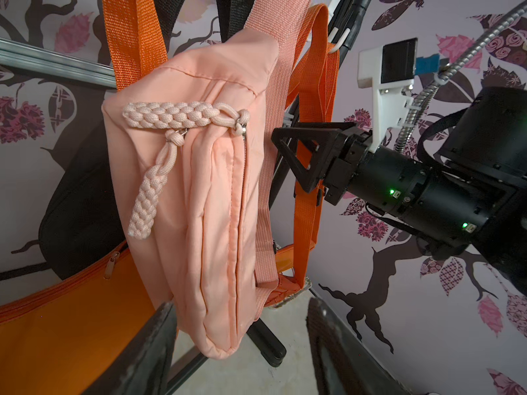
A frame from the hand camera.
Q1. Must the end effector translate rightward to align with the pink bag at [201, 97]? (yes/no)
A1. no

Q2. Figure out if the end effector must move up or down in its own image frame to point at the pink bag.
A2. up

Q3. Depth estimate for the pink bag, please.
A3. 0.151 metres

